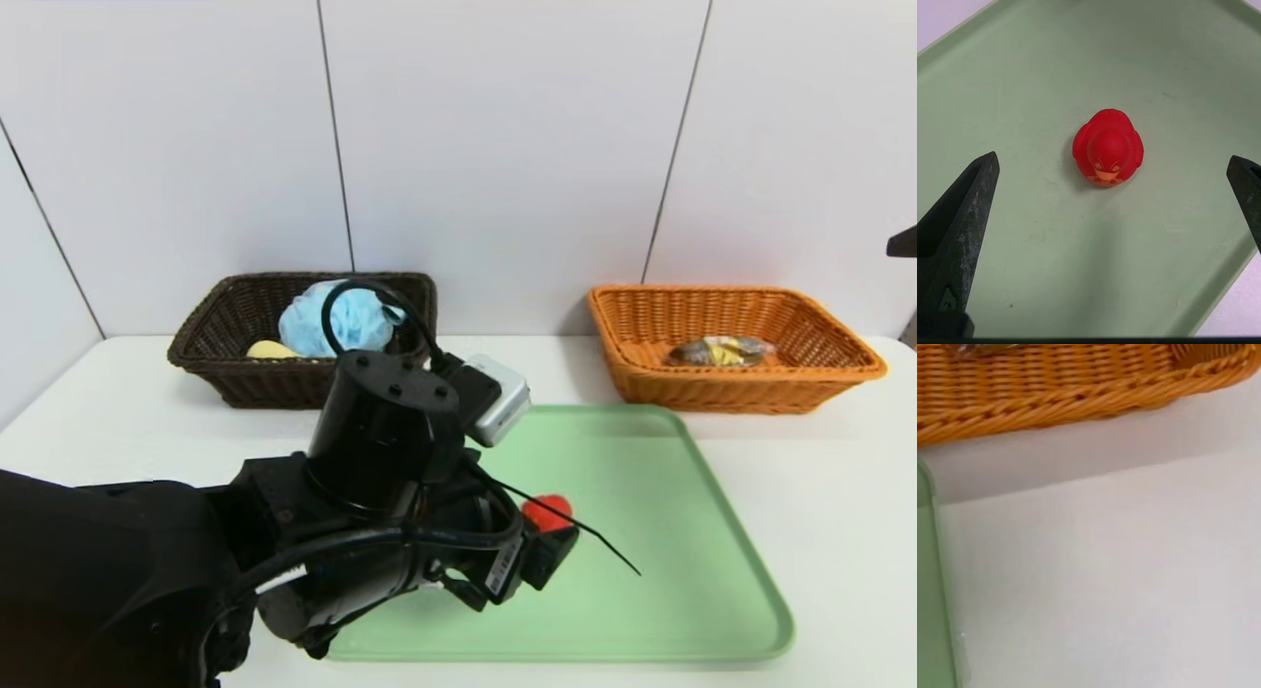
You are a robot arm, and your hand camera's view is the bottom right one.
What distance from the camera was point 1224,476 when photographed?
16.62 inches

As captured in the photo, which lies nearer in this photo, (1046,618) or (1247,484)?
(1046,618)

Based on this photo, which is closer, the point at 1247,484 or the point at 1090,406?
the point at 1090,406

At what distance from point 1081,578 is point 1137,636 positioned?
1.95 inches

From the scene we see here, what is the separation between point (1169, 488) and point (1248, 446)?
0.210 ft

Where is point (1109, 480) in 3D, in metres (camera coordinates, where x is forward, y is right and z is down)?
(0.419, 0.013, -0.024)

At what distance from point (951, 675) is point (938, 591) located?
5.3 cm

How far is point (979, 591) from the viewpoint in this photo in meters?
0.393

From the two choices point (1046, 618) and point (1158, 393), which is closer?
point (1158, 393)

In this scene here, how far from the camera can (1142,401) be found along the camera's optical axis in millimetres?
343

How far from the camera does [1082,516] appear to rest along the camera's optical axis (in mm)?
410

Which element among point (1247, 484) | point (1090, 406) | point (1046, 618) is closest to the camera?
point (1090, 406)

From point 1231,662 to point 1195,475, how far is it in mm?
123

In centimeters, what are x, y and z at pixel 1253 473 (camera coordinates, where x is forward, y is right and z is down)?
(42.3, 11.0, -2.9)

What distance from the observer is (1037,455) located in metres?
0.424

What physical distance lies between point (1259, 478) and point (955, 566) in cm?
21.1

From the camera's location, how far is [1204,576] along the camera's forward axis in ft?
1.311

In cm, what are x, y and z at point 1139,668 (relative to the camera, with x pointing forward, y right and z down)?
(38.1, 3.0, 9.2)

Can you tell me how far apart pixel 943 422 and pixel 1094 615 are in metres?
0.152

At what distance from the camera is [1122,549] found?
40.4cm

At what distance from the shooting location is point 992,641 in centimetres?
38.4

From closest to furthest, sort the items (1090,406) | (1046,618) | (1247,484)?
(1090,406)
(1046,618)
(1247,484)

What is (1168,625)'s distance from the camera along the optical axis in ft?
1.277
